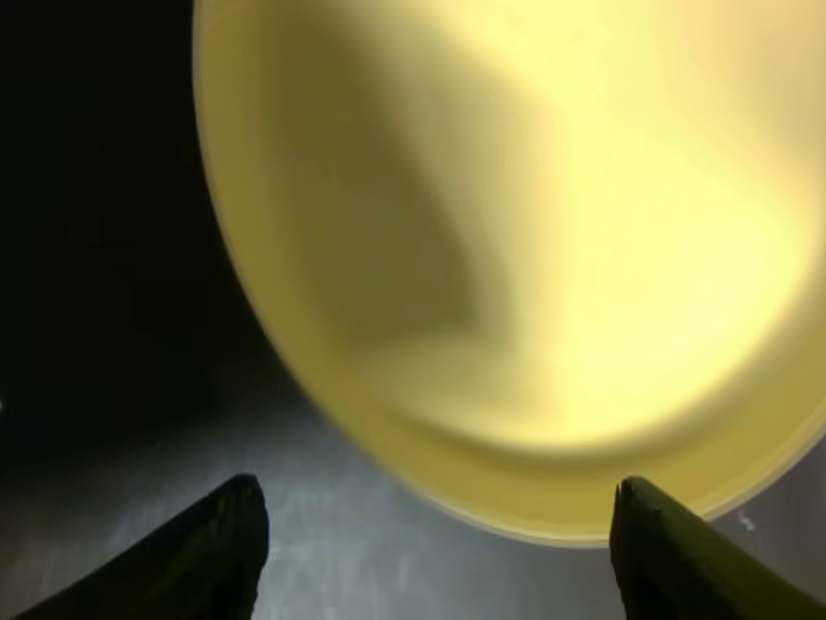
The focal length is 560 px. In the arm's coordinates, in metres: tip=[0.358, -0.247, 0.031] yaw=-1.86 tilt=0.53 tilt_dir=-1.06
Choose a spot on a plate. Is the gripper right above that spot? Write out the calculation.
Plate: pixel (572, 204)
Spot straight below the gripper: (373, 449)
Gap right in the picture ≈ 0.048 m
Gap up in the picture ≈ 0.056 m
Picture right, in the arm's axes = (cos(yaw), sin(yaw)) = (cos(-1.86), sin(-1.86)) = (-0.285, -0.958)
Picture up, in the arm's axes = (-sin(yaw), cos(yaw)) = (0.958, -0.285)
Move = gap right × picture right + gap up × picture up = 0.048 × (-0.285, -0.958) + 0.056 × (0.958, -0.285) = (0.040, -0.062) m
Target = tip + move = (0.358, -0.247) + (0.040, -0.062) = (0.398, -0.309) m
Distance to move = √(0.040² + (-0.062)²) = 0.074 m
Lined up (within 0.02 m)? 0.074 ≥ 0.02, so no
